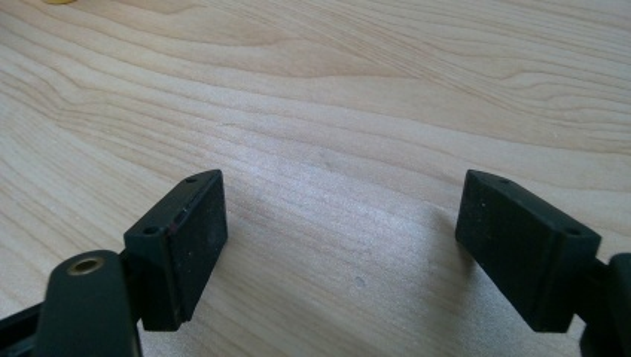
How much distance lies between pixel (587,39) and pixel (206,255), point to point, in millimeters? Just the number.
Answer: 182
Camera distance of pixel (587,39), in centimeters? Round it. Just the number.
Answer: 14
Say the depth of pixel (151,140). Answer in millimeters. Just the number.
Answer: 120
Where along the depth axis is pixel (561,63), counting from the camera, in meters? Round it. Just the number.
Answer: 0.14
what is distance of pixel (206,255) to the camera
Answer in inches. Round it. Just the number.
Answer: 3
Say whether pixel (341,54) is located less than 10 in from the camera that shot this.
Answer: Yes.
